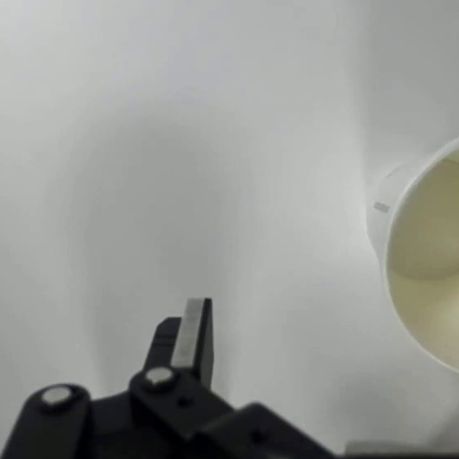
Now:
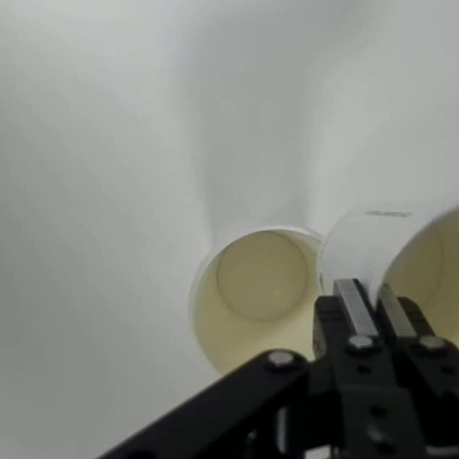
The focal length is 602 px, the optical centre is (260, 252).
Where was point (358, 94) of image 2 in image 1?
[287, 233]
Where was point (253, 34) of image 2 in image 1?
[154, 158]
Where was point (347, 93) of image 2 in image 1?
[274, 232]
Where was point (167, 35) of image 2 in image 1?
[45, 158]
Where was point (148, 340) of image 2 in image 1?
out of view
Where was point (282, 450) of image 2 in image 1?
on the gripper
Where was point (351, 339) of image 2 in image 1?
on the gripper
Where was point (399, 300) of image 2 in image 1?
on the gripper
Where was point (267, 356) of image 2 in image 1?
on the gripper
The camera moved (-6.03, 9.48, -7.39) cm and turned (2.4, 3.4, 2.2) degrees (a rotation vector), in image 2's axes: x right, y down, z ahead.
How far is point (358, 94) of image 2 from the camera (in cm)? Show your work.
Match in image 1: (287, 233)
Lens distortion: small
Without the rotation = (287, 233) rotated by (-2.4, -3.4, -2.2) degrees = (251, 258)
Shift in y = 258 - 94 = 164 px
Pixels from centre = 258 - 252 = 6 px
Depth = (focal length * move down - pixels from centre * move ahead) / shift = (602 * 9.48 - 6 * (-7.39)) / 164 = (5706.96 - (-44.34)) / 164 = 5751.3 / 164 = 35.1 cm
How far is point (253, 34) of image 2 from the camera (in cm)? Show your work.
Match in image 1: (154, 158)
Lens distortion: small
Without the rotation = (154, 158) rotated by (-2.4, -3.4, -2.2) degrees = (114, 188)
Shift in y = 188 - 34 = 154 px
Pixels from centre = 188 - 252 = -64 px
Depth = (focal length * move down - pixels from centre * move ahead) / shift = (602 * 9.48 - (-64) * (-7.39)) / 154 = (5706.96 - 472.96) / 154 = 5234 / 154 = 34.0 cm
